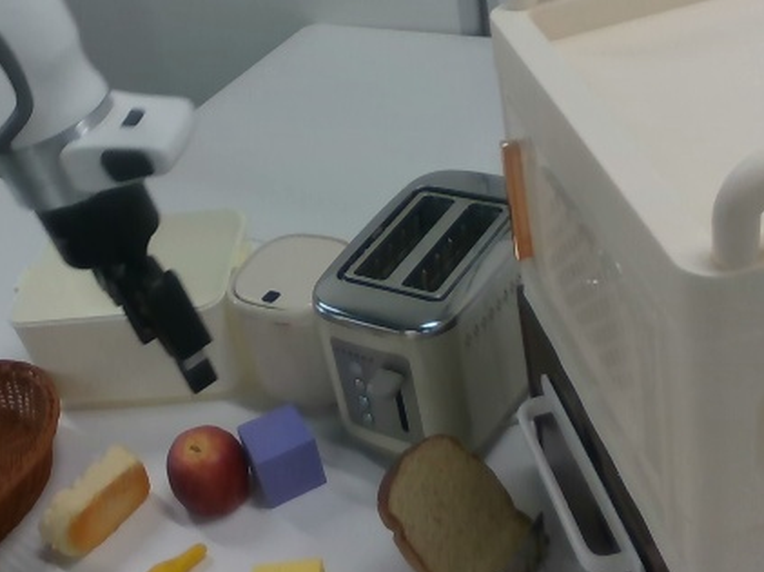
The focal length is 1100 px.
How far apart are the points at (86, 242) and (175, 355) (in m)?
0.094
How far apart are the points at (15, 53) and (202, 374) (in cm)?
25.5
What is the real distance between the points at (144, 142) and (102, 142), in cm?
2.6
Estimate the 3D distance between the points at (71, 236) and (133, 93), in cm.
10.1
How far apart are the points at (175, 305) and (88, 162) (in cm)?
11.1
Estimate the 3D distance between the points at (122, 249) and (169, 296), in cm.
4.5
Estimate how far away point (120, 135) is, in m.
0.673
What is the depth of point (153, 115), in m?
0.689
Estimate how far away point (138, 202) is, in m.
0.725
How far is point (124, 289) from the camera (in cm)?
75.1
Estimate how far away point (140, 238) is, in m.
0.727
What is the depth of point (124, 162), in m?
0.675
